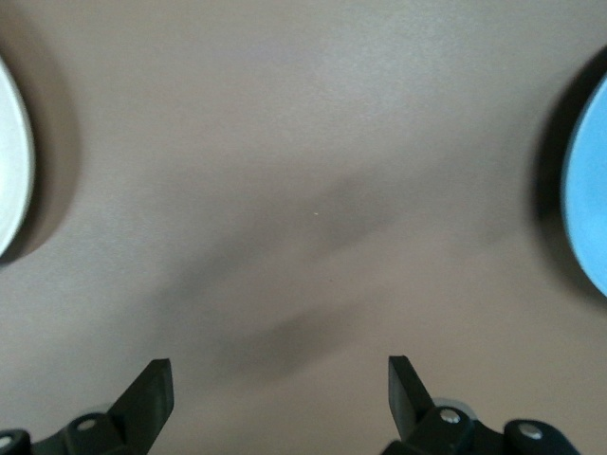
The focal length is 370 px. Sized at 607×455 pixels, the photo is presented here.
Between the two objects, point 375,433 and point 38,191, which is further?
point 375,433

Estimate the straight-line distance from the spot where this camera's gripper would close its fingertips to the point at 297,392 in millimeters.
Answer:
117

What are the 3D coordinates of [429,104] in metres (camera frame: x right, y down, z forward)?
(0.073, -0.074, 0.217)

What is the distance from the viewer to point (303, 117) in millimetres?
219

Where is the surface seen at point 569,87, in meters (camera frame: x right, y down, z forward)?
(0.155, -0.083, 0.213)

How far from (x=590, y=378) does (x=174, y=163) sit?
1.055ft

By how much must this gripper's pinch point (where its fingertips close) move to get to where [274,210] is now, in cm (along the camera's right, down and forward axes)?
(-0.9, -7.1, 6.9)

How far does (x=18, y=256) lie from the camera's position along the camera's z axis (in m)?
0.240

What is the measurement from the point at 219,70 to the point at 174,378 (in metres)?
0.211

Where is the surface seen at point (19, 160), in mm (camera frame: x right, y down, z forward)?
(-168, -40, 213)

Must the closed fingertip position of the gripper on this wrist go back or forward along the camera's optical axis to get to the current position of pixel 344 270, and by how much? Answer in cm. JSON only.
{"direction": "forward", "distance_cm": 7.8}

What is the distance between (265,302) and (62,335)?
0.477ft

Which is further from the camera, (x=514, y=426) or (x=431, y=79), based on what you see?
(x=431, y=79)

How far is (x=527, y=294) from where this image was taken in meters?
0.244

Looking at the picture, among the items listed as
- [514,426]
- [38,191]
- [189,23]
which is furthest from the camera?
[38,191]

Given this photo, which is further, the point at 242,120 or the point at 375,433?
the point at 375,433

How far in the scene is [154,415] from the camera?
0.425 ft

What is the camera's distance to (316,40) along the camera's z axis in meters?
0.208

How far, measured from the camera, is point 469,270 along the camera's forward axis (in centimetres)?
24.1

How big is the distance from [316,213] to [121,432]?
0.509 feet

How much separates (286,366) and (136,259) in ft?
0.415

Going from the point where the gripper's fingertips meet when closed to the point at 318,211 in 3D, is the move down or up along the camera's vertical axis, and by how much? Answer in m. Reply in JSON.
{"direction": "up", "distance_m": 0.071}

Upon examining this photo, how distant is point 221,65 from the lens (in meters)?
0.212

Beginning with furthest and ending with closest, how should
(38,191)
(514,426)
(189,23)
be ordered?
(38,191) → (189,23) → (514,426)

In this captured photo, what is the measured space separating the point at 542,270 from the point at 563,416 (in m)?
0.119

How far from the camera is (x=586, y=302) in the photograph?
0.245m

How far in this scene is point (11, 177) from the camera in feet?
0.715
